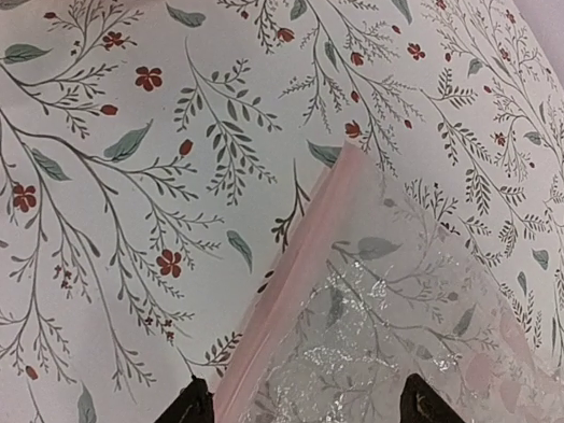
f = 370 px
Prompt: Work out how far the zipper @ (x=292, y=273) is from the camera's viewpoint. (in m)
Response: ~0.203 m

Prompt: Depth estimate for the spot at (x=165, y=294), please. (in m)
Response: ~0.180 m

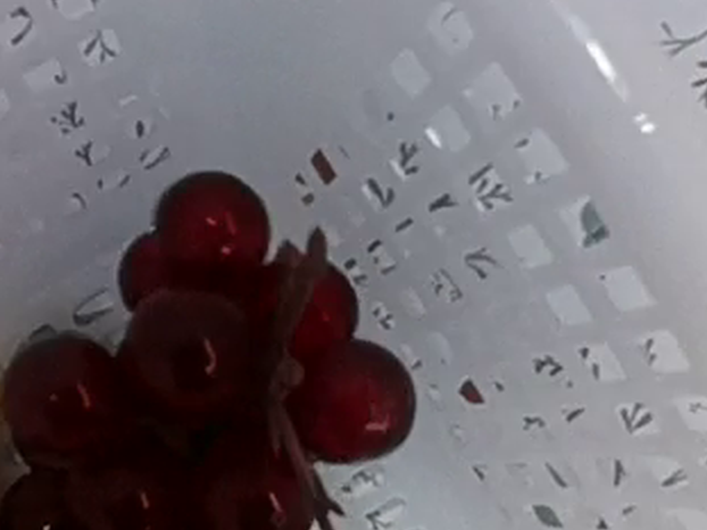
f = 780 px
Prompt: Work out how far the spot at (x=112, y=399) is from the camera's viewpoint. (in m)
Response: ~0.116 m

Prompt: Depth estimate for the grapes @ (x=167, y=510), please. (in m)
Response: ~0.115 m

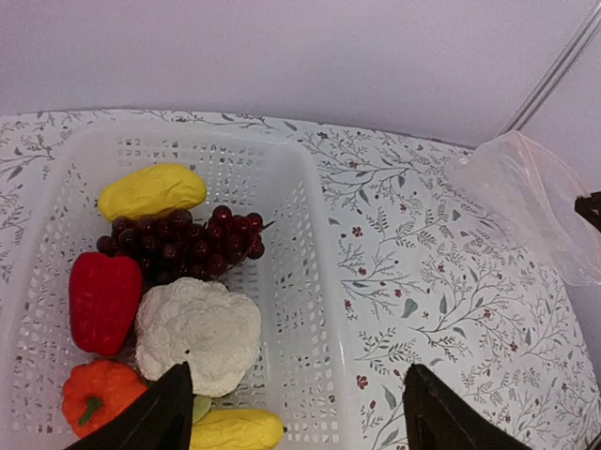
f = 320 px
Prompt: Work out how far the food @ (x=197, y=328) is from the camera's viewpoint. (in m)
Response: ~0.225 m

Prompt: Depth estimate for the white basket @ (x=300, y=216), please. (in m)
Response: ~0.314 m

